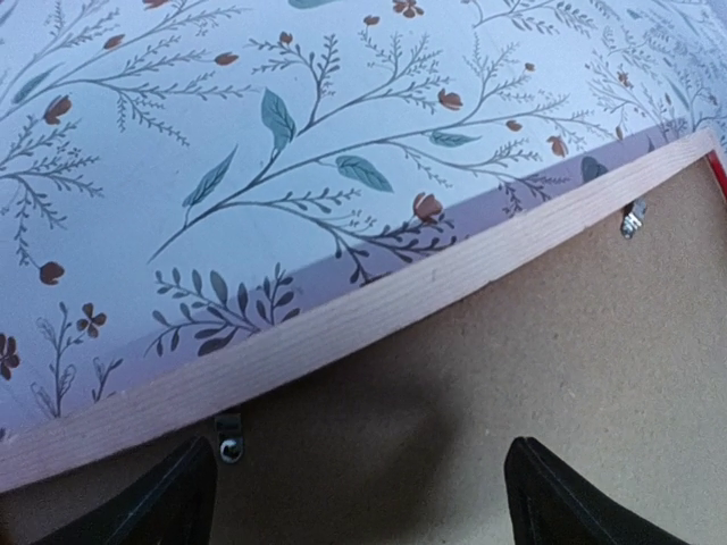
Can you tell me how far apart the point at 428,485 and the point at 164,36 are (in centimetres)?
20.7

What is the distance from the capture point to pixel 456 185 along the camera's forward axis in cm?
14.4

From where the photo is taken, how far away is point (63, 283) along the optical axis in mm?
112

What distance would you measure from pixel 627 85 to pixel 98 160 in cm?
28.2

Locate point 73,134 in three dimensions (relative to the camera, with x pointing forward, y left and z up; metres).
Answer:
(0.123, 0.119, 0.055)

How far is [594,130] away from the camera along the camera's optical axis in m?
0.165

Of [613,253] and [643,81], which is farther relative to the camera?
[643,81]

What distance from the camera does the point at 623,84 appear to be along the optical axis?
18.0 cm

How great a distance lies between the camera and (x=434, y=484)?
107mm

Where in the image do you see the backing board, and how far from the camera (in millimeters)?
(534,340), 123 millimeters

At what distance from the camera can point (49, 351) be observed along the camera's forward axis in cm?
10.7

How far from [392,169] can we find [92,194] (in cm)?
11.5

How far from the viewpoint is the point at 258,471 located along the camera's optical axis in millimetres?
102

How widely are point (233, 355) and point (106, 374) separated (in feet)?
0.179

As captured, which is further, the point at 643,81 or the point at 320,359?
the point at 643,81

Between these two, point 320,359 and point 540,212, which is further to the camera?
point 540,212

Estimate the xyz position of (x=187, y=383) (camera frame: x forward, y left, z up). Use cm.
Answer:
(9.6, 4.7, -3.2)

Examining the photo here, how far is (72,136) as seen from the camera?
0.404 ft
